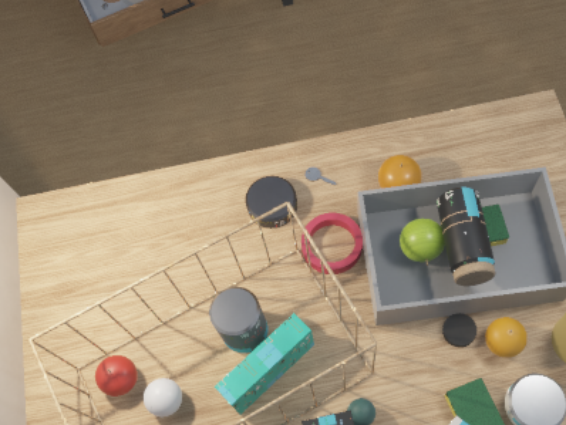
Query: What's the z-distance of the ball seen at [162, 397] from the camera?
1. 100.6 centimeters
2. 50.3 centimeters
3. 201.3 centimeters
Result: 1
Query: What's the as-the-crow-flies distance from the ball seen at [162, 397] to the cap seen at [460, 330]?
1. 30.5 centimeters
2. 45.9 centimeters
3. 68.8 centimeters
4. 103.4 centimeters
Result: 2
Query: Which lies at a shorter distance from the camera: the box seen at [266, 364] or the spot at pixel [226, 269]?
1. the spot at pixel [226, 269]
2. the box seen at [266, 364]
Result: 2
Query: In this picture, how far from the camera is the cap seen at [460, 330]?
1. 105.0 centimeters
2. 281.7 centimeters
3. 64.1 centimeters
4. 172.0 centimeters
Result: 1
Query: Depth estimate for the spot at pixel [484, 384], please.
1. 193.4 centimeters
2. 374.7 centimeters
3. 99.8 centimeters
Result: 3
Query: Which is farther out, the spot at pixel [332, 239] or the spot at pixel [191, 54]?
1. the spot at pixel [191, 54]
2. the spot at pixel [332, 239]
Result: 1
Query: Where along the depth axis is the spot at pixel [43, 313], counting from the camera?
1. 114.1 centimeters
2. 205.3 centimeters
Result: 1
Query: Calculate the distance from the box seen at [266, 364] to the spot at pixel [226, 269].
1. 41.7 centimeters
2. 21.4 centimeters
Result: 2
